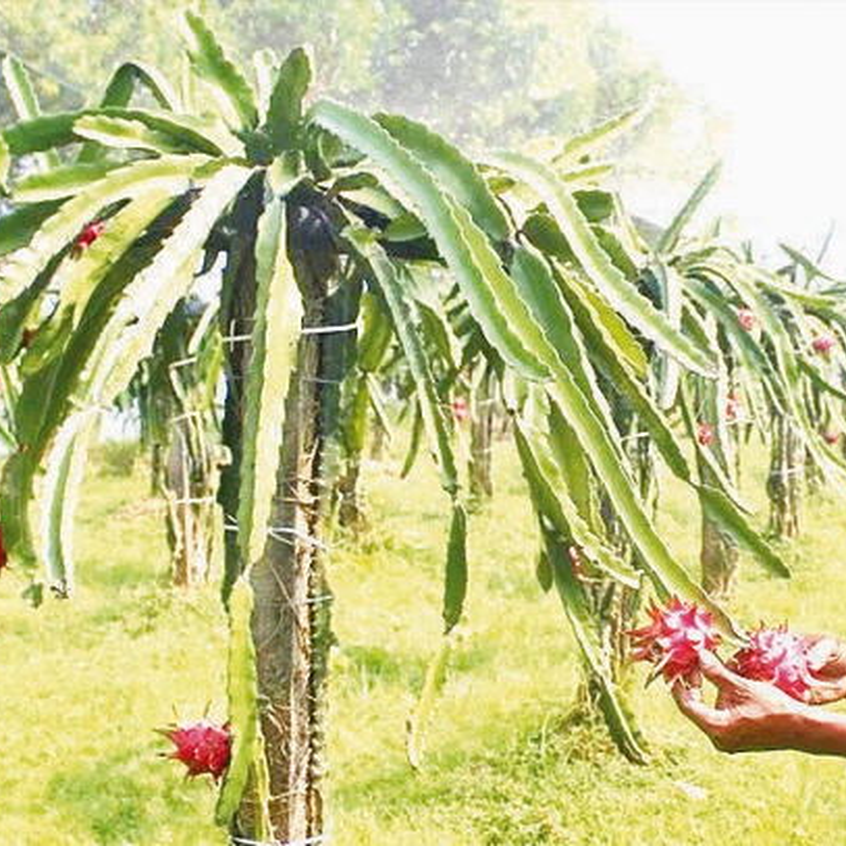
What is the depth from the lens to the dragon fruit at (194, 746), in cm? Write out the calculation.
Opposite edges: (156, 732), (232, 732)
True size across the view ≈ 9.6 cm
Apparent size = 232 − 156 = 76 px
Focal length ≈ 1220 px
Depth = focal length × true size ÷ apparent size = 1220 × 9.6 ÷ 76 = 154.1 cm
